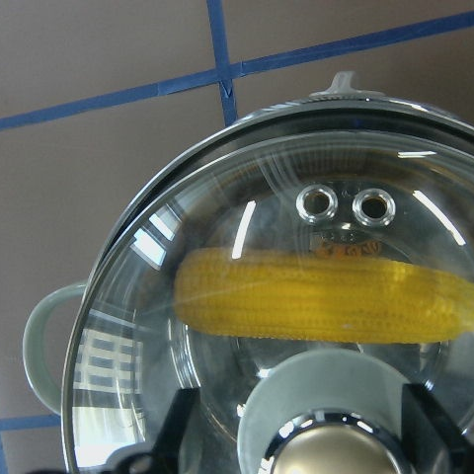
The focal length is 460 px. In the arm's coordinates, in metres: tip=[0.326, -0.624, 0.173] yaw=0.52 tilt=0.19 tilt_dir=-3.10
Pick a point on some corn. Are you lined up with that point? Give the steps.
Corn: pixel (342, 296)
Going straight down, the gripper lands at: (298, 405)
Error right in the image ~ 0.015 m
Error up in the image ~ 0.028 m
Image right, in the arm's axes = (cos(yaw), sin(yaw)) = (cos(0.52), sin(0.52)) = (0.868, 0.497)
Image up, in the arm's axes = (-sin(yaw), cos(yaw)) = (-0.497, 0.868)
Move = error right * image right + error up * image up = 0.015 * (0.868, 0.497) + 0.028 * (-0.497, 0.868) = (-0.001, 0.032) m
Goal = tip + move = (0.326, -0.624) + (-0.001, 0.032) = (0.325, -0.592) m
Distance to move = sqrt((-0.001)**2 + 0.032**2) = 0.032 m
Lined up (within 0.02 m)? 0.032 >= 0.02, so no
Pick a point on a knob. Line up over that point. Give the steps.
Knob: pixel (331, 453)
Going straight down, the gripper lands at: (298, 405)
Error right in the image ~ 0.012 m
Error up in the image ~ -0.006 m
Image right, in the arm's axes = (cos(yaw), sin(yaw)) = (cos(0.52), sin(0.52)) = (0.868, 0.497)
Image up, in the arm's axes = (-sin(yaw), cos(yaw)) = (-0.497, 0.868)
Move = error right * image right + error up * image up = 0.012 * (0.868, 0.497) + (-0.006) * (-0.497, 0.868) = (0.013, 0.001) m
Goal = tip + move = (0.326, -0.624) + (0.013, 0.001) = (0.339, -0.623) m
Distance to move = sqrt(0.013**2 + 0.001**2) = 0.013 m
Lined up before the move (within 0.02 m)? 0.013 < 0.02, so yes
